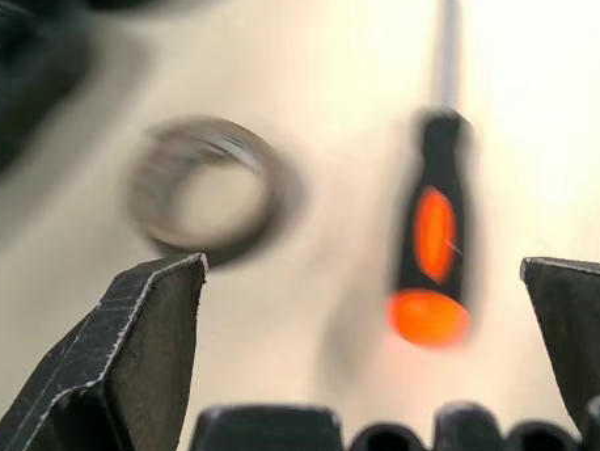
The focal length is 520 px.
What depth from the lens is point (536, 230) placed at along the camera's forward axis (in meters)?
0.174

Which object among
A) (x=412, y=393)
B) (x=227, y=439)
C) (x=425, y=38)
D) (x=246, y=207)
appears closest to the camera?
(x=227, y=439)

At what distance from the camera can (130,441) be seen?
62 millimetres

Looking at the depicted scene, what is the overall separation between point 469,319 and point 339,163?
0.236ft

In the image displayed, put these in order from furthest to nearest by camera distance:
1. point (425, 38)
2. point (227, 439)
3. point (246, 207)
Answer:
point (425, 38), point (246, 207), point (227, 439)

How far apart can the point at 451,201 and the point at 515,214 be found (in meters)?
0.030

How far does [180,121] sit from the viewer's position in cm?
21.0

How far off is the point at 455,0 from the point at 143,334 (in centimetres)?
22.0

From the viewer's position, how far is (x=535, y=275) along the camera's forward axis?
9.8 centimetres

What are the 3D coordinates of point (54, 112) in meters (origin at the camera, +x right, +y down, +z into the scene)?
(-0.096, -0.044, 0.213)

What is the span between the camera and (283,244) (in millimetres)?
176

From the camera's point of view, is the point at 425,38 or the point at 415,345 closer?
the point at 415,345

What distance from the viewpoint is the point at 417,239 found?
15.6 cm

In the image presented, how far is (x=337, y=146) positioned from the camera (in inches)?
7.69

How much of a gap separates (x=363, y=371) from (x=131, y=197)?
9.5 cm

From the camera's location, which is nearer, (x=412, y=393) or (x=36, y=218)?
(x=412, y=393)

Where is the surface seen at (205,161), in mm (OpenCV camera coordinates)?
(-33, -23, 190)

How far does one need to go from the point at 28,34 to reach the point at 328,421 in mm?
213

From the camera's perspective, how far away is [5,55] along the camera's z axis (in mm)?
212

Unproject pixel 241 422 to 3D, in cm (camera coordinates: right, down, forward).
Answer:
(-0.6, 2.0, 5.2)

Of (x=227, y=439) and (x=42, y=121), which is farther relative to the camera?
(x=42, y=121)

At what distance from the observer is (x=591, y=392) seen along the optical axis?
0.257 feet

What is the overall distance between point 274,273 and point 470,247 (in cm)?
6.6
